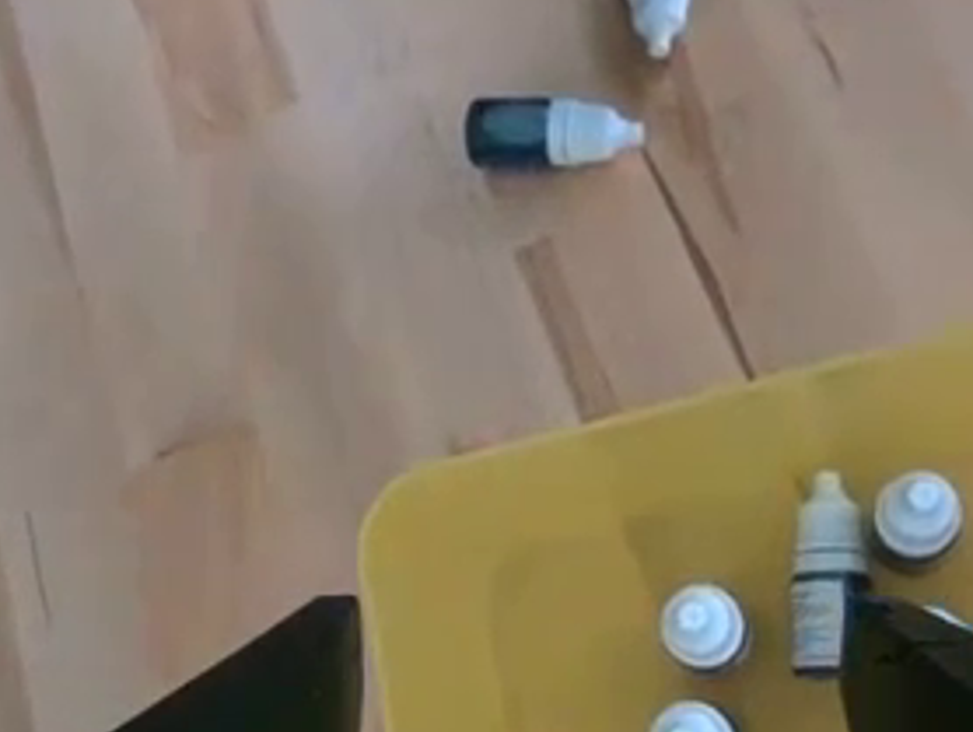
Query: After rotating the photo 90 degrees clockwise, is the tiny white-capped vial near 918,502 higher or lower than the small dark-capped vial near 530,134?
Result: lower
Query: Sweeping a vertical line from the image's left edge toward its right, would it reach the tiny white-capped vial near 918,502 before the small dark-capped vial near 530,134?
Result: no
